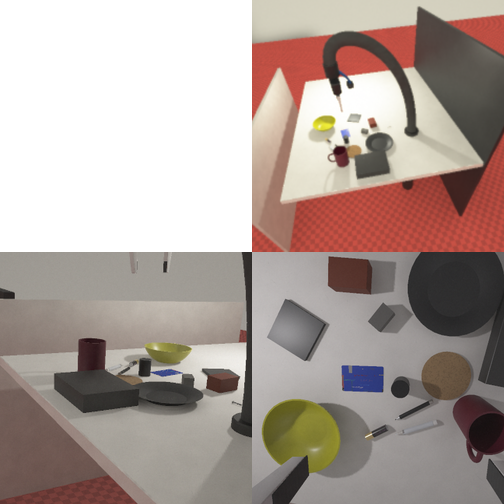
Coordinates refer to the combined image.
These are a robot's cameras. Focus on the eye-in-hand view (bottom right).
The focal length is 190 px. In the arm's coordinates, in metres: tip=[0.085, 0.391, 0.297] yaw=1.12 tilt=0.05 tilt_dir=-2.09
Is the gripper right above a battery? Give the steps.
Battery: at (376, 432)
Going straight down, the gripper lands at: (407, 385)
Offset right in the image ≈ -0.061 m
Offset up in the image ≈ -0.111 m
Image right, in the arm's axes = (cos(yaw), sin(yaw)) = (cos(1.12), sin(1.12)) = (0.436, 0.900)
Image up, in the arm's axes = (-sin(yaw), cos(yaw)) = (-0.900, 0.436)
Move = offset right * image right + offset up * image up = -0.061 * (0.436, 0.900) + (-0.111) * (-0.900, 0.436) = (0.073, -0.103) m
Target = tip + move = (0.085, 0.391) + (0.073, -0.103) = (0.158, 0.288) m
Distance to move = sqrt(0.073^2 + (-0.103)^2) = 0.126 m
Lined up (within 0.02 m)? 0.126 >= 0.02, so no
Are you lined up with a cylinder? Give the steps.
Cylinder: at (400, 387)
Going straight down, the gripper lands at: (407, 385)
Offset right in the image ≈ -0.012 m
Offset up in the image ≈ -0.005 m
Image right, in the arm's axes = (cos(yaw), sin(yaw)) = (cos(1.12), sin(1.12)) = (0.436, 0.900)
Image up, in the arm's axes = (-sin(yaw), cos(yaw)) = (-0.900, 0.436)
Move = offset right * image right + offset up * image up = -0.012 * (0.436, 0.900) + (-0.005) * (-0.900, 0.436) = (-0.001, -0.013) m
Target = tip + move = (0.085, 0.391) + (-0.001, -0.013) = (0.084, 0.378) m
Distance to move = sqrt((-0.001)^2 + (-0.013)^2) = 0.013 m
Lined up (within 0.02 m)? 0.013 < 0.02, so yes
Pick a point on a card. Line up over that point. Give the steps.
Card: at (362, 378)
Going straight down, the gripper lands at: (407, 385)
Offset right in the image ≈ -0.093 m
Offset up in the image ≈ 0.001 m
Image right, in the arm's axes = (cos(yaw), sin(yaw)) = (cos(1.12), sin(1.12)) = (0.436, 0.900)
Image up, in the arm's axes = (-sin(yaw), cos(yaw)) = (-0.900, 0.436)
Move = offset right * image right + offset up * image up = -0.093 * (0.436, 0.900) + 0.001 * (-0.900, 0.436) = (-0.041, -0.083) m
Target = tip + move = (0.085, 0.391) + (-0.041, -0.083) = (0.044, 0.308) m
Distance to move = sqrt((-0.041)^2 + (-0.083)^2) = 0.093 m
Lined up before moving (within 0.02 m)? 0.093 >= 0.02, so no
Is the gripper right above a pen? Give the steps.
Pen: at (414, 409)
Going straight down, the gripper lands at: (407, 385)
Offset right in the image ≈ 0.017 m
Offset up in the image ≈ -0.060 m
Image right, in the arm's axes = (cos(yaw), sin(yaw)) = (cos(1.12), sin(1.12)) = (0.436, 0.900)
Image up, in the arm's axes = (-sin(yaw), cos(yaw)) = (-0.900, 0.436)
Move = offset right * image right + offset up * image up = 0.017 * (0.436, 0.900) + (-0.060) * (-0.900, 0.436) = (0.061, -0.011) m
Target = tip + move = (0.085, 0.391) + (0.061, -0.011) = (0.146, 0.380) m
Distance to move = sqrt(0.061^2 + (-0.011)^2) = 0.062 m
Lined up (within 0.02 m)? 0.062 >= 0.02, so no
